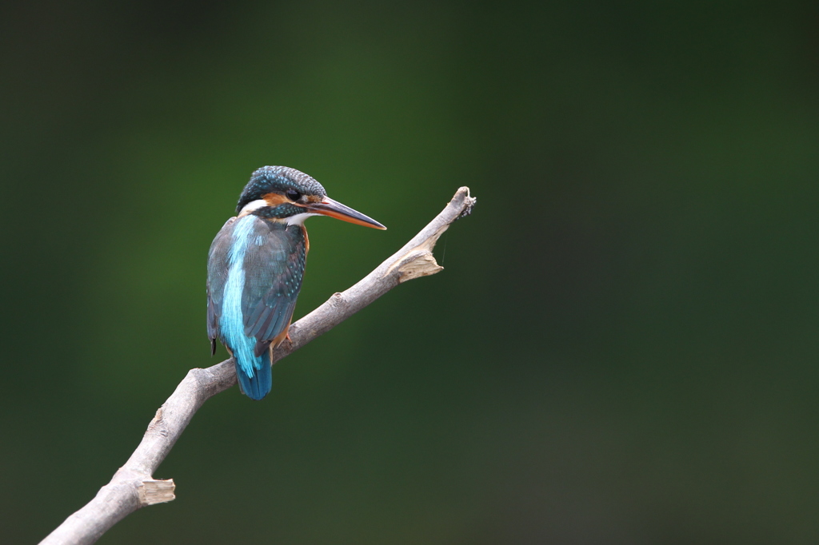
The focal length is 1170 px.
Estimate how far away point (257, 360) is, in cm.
57.8
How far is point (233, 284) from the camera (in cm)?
61.0
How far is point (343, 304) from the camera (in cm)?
58.4
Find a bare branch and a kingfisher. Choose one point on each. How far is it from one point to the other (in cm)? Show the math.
Bare branch: pixel (224, 377), depth ~ 57.3 cm
Kingfisher: pixel (265, 268), depth ~ 61.8 cm
Difference across the image ~ 5.6 cm
Depth difference = 61.8 - 57.3 = 4.5 cm
Straight-line distance = sqrt(difference across the image**2 + depth difference**2) = sqrt(5.6**2 + 4.5**2) = 7.2 cm
